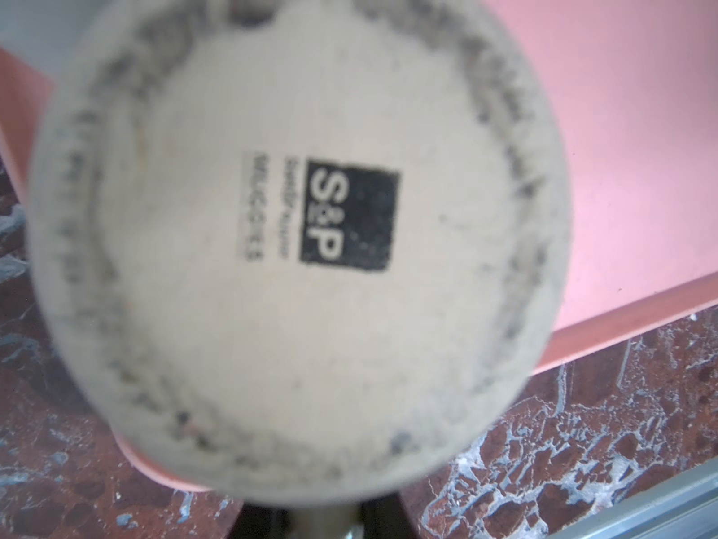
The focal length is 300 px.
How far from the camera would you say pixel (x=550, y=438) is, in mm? about 178 millimeters
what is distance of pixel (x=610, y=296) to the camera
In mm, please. about 170 millimeters
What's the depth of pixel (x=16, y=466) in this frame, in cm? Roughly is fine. about 11 centimeters
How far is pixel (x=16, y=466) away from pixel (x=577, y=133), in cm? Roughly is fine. about 28 centimeters
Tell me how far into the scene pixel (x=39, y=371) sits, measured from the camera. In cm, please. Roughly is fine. about 11 centimeters
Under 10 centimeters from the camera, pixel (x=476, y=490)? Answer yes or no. no
